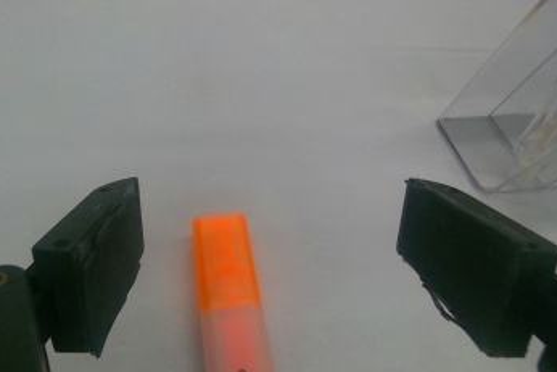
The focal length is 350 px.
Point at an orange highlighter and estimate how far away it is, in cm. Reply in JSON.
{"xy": [239, 359], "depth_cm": 12.3}
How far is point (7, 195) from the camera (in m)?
0.162
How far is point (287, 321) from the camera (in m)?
0.147
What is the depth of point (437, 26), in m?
0.289
